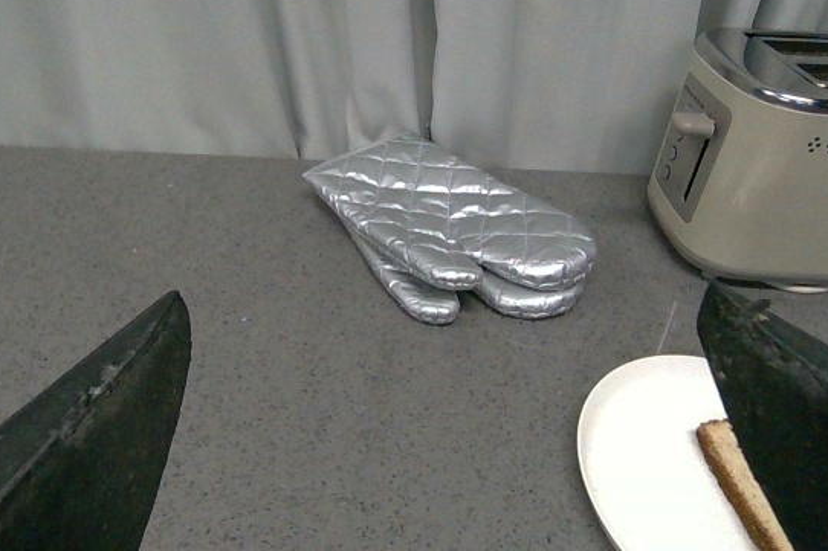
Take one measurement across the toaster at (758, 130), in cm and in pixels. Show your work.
Actual size ≈ 21.6 cm
Edge pixels: (758, 31), (758, 280)
Size in the image = 280 - 31 = 249 px
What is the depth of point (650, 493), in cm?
37.0
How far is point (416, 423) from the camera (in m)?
0.41
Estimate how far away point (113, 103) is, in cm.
67.8
